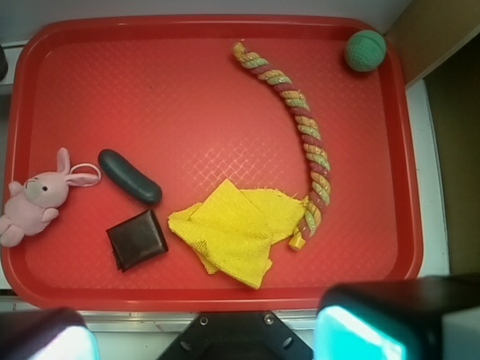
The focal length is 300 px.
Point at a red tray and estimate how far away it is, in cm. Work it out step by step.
Position in the image: (152, 89)
Edges: (211, 16), (211, 310)
Size in pixels = 310 - 16 = 294 px
True size ~ 29.3 cm
Distance from the camera = focal length * true size / size in pixels = 300 * 29.3 / 294 = 29.9 cm
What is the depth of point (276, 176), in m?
0.293
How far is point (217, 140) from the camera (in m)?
0.296
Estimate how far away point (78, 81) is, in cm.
30.1
